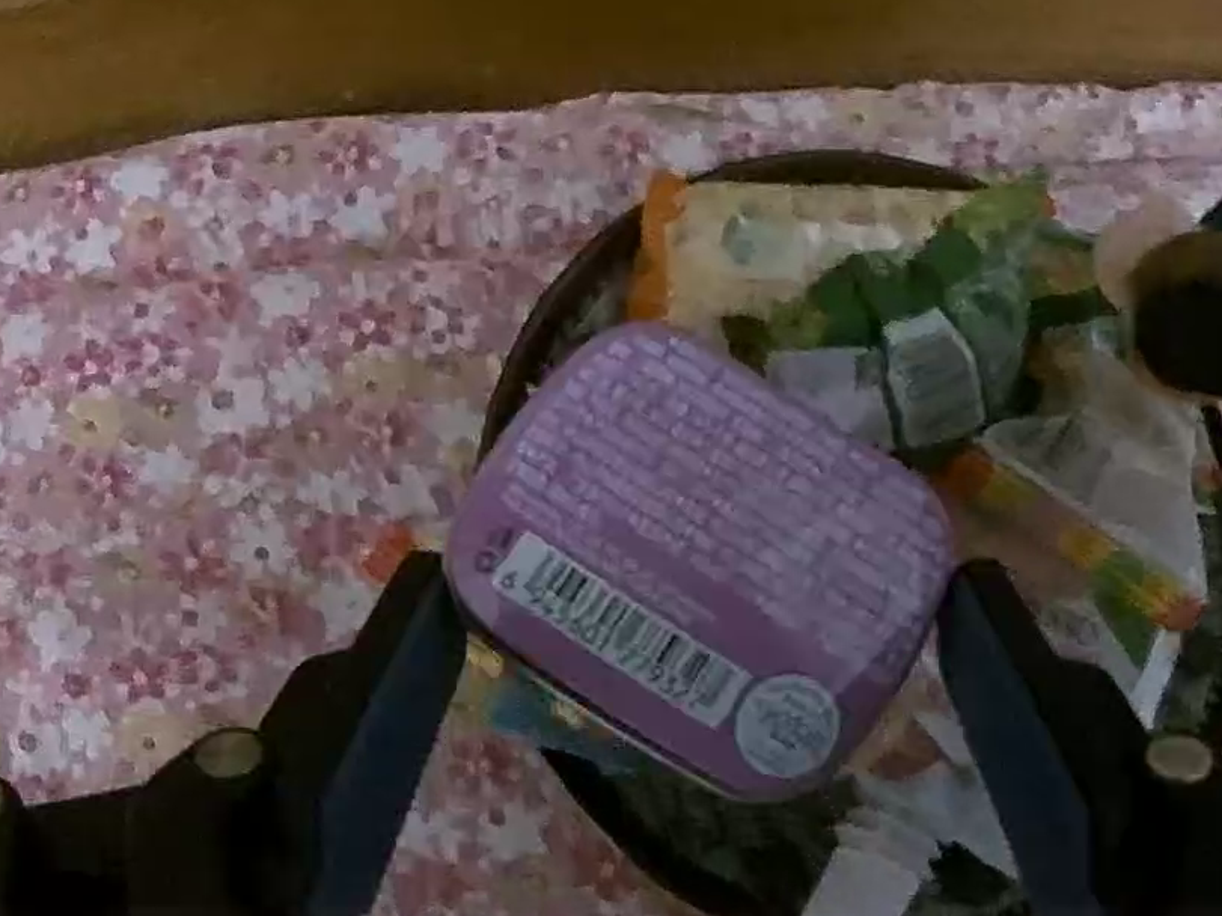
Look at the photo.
### What's the grasp width for the purple tin at (x=720, y=571)? Use inches. Leave out the unit.
2.2

### Tell me how far into the scene the purple tin at (x=720, y=571) sits, measured from the camera. Use inches. Leave out the unit.
4.2

### Checking: how far is the dark round tray at (x=746, y=864) from my camera right now? Use inches. Leave out the unit.
5.7

